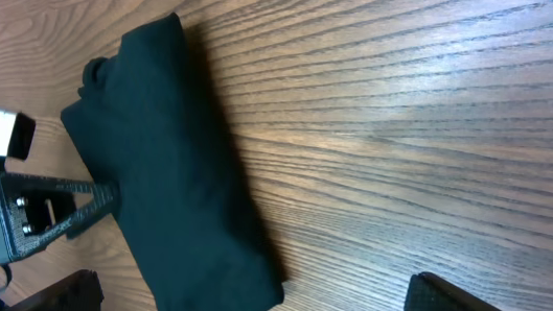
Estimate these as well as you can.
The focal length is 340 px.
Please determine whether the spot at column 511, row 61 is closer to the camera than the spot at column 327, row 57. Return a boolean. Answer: true
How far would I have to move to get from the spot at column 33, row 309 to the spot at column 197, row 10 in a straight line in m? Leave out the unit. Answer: 0.250
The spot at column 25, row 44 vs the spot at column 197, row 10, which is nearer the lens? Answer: spot at column 197, row 10
